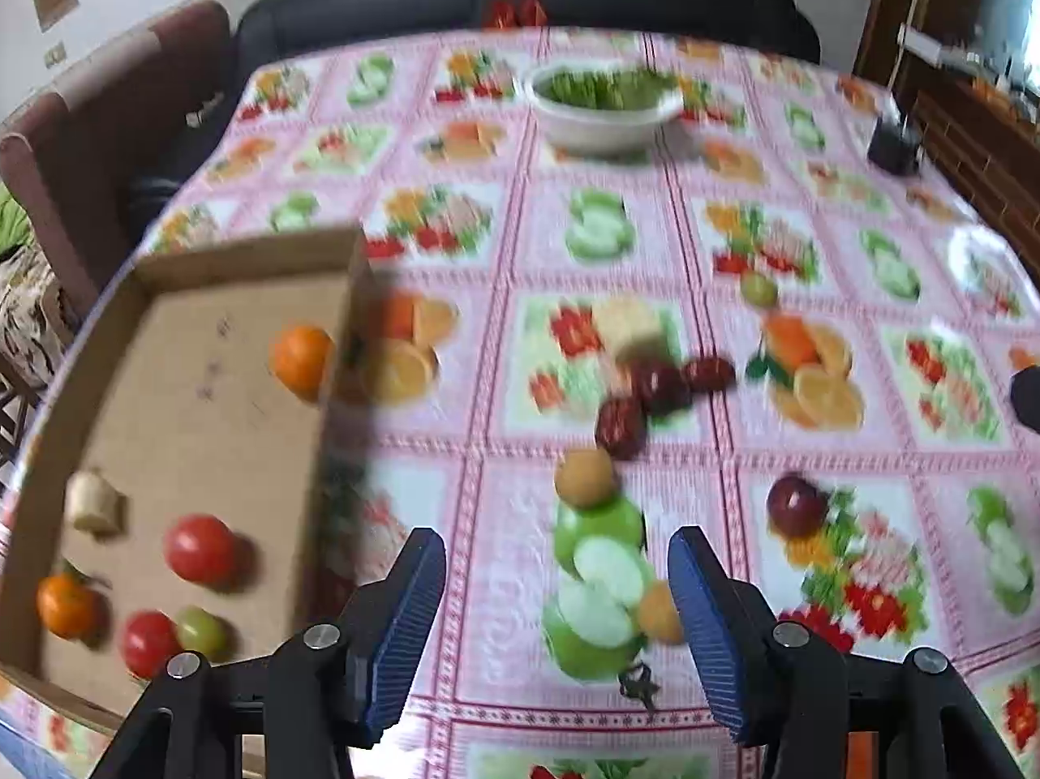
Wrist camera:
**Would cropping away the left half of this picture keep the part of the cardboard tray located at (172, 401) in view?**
no

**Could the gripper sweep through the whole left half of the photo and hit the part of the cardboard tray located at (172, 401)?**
yes

